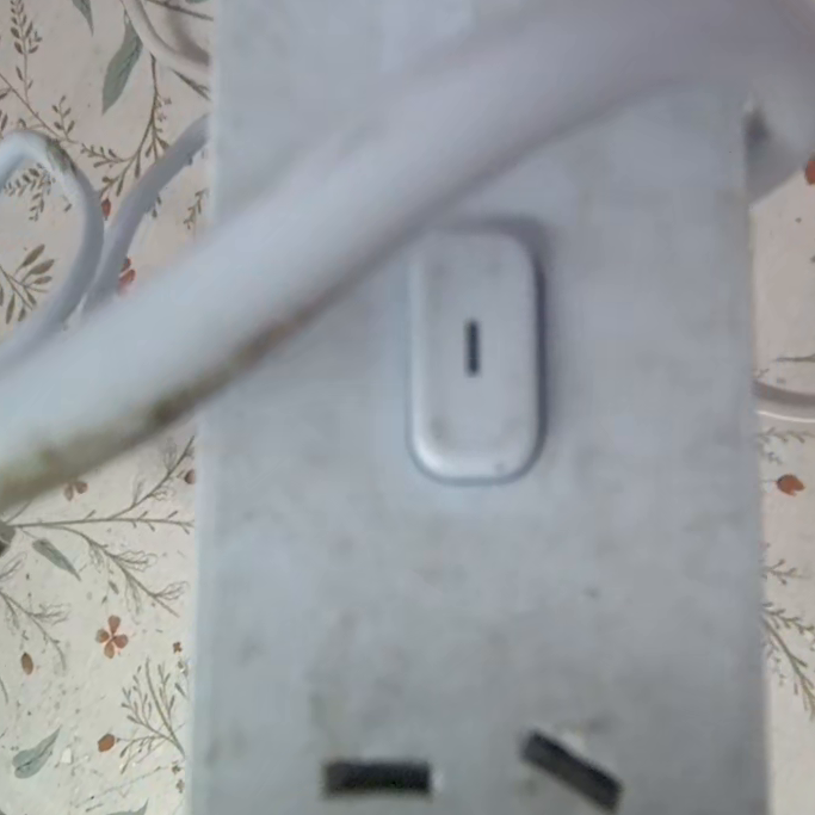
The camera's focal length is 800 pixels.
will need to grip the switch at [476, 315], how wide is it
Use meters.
0.010 metres.
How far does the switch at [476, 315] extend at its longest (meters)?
0.019 metres.
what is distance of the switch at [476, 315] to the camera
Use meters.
0.064 metres.
